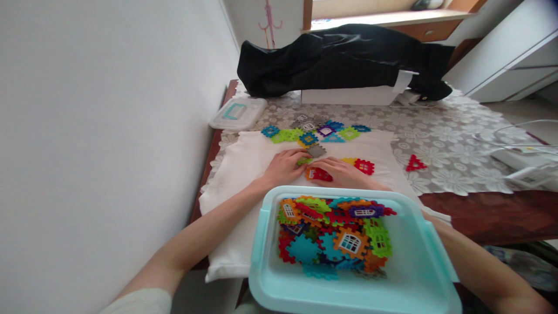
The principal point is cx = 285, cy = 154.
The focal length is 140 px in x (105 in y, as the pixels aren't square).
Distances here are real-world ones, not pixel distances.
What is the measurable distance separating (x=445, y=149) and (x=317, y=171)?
40.1cm

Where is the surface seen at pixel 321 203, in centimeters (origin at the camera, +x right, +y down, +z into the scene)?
(6.2, 11.3, 23.9)

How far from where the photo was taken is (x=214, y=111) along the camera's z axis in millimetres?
587

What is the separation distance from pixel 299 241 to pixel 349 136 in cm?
38.7

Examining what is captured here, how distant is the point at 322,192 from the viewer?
232 mm

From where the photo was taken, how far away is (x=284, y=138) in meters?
0.446

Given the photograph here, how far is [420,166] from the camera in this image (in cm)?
37.9

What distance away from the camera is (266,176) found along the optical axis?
0.333 metres

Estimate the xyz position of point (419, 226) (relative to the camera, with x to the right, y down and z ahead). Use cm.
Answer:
(19.1, 13.7, 19.7)

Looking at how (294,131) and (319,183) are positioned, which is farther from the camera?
(294,131)

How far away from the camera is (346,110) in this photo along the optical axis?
0.543 metres

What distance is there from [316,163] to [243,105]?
476 millimetres

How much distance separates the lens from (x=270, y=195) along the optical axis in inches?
9.11

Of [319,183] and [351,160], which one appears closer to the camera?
[319,183]

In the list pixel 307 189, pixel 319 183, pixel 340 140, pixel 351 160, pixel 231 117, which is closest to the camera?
pixel 307 189

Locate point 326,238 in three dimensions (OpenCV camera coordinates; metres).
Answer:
(0.073, 0.204, 0.252)

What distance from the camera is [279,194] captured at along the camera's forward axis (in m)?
0.235

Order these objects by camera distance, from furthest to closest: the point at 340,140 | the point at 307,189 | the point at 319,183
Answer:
the point at 340,140 > the point at 319,183 > the point at 307,189

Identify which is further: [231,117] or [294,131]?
[231,117]

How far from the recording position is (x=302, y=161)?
40.6 centimetres

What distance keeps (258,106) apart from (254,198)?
48.2 centimetres

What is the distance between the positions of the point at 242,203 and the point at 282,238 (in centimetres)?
11.9

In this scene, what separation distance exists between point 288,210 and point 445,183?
413mm
